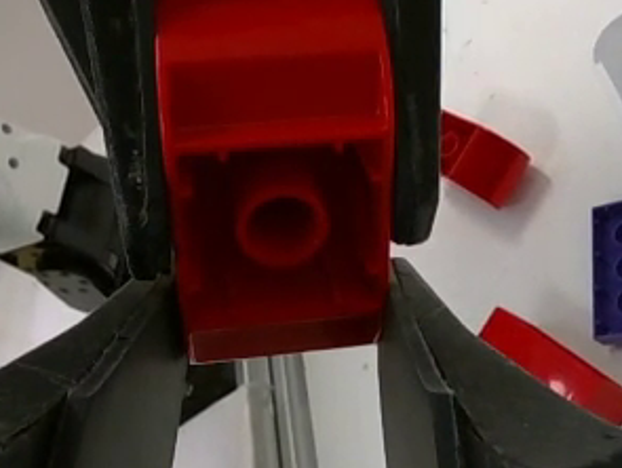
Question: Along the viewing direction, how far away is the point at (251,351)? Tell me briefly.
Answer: Looks like 5.4 inches.

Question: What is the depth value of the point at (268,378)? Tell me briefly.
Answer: It's roughly 20.6 inches from the lens.

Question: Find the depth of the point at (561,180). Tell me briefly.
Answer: Looks like 16.3 inches.

